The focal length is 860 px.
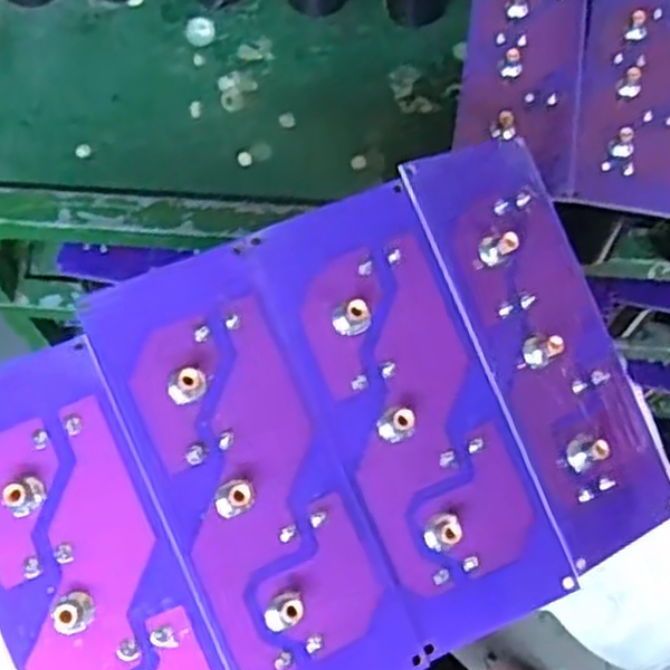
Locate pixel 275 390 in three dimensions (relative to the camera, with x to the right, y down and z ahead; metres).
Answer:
(-0.018, 0.017, 0.253)

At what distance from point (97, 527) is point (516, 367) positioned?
0.446 ft

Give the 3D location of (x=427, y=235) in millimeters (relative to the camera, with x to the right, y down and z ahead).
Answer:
(28, -31, 272)

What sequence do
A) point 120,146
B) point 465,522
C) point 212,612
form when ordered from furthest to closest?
point 120,146 → point 465,522 → point 212,612

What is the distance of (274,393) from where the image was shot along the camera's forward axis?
0.253m

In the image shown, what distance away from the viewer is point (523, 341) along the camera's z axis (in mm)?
276

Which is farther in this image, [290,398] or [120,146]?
[120,146]

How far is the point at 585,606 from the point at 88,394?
0.703 ft

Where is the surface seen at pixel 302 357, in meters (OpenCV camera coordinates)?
(-0.010, 0.007, 0.257)

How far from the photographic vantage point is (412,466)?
0.845ft

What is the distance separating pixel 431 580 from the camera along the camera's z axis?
25.1 cm

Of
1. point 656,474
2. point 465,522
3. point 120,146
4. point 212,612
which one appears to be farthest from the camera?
point 120,146

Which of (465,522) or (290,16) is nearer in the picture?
(465,522)

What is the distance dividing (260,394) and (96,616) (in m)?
0.078

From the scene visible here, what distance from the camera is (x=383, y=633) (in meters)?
0.244

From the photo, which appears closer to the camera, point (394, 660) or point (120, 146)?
point (394, 660)

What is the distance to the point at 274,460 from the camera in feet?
0.816

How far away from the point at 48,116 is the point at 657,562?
37.6 centimetres

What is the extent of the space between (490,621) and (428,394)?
70mm

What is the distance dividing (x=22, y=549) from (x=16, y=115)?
31.1 cm

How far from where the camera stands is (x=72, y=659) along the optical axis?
0.229 metres

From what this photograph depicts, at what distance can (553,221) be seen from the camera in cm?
29.6

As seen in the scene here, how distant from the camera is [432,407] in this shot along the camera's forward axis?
26.2 centimetres
